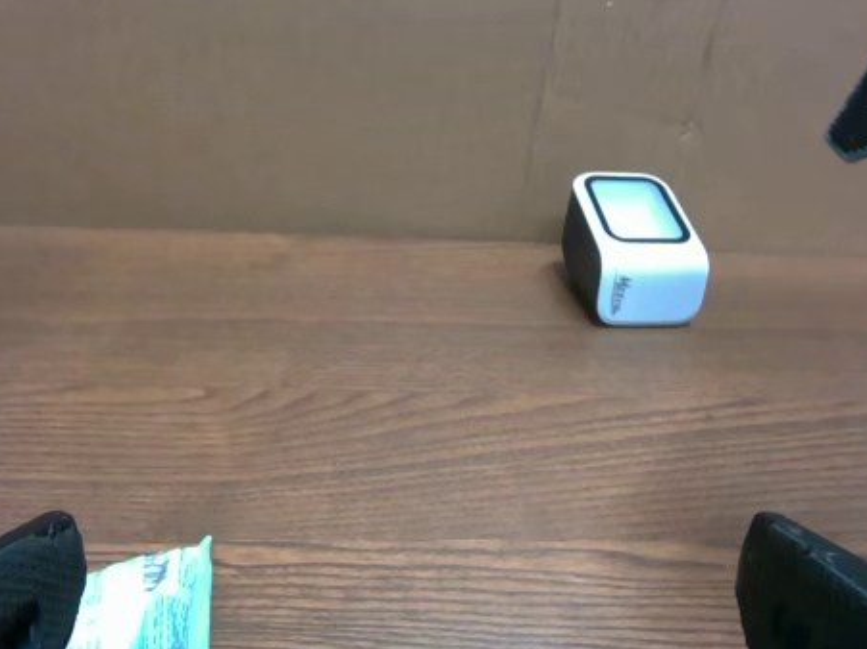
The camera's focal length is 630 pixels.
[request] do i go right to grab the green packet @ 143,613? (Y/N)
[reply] N
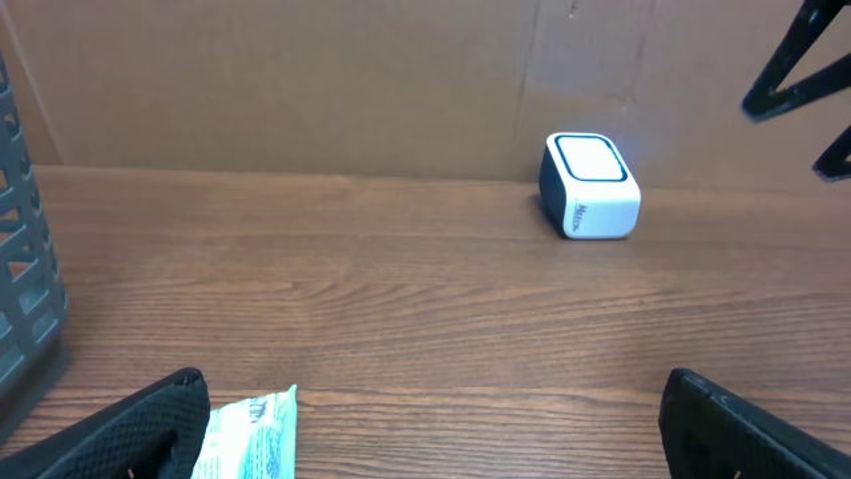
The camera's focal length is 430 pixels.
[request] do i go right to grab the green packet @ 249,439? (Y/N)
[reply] N
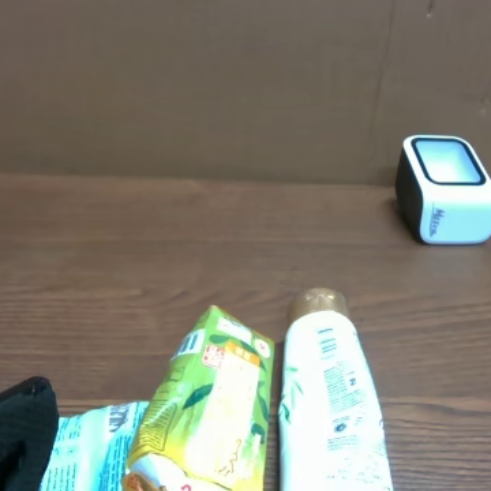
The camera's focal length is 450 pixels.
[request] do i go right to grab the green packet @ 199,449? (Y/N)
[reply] N
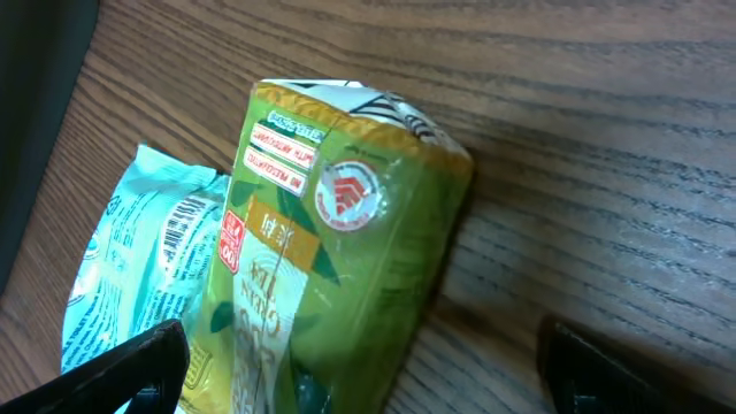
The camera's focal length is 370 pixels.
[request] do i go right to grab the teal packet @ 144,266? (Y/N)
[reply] N
